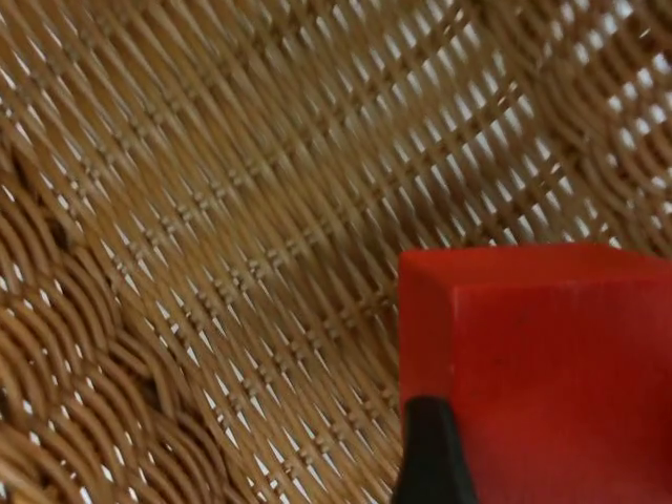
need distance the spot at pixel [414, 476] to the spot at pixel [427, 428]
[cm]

1.5

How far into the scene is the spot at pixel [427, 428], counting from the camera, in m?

0.101

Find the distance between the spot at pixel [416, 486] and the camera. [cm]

8.4

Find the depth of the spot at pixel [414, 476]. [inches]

3.4

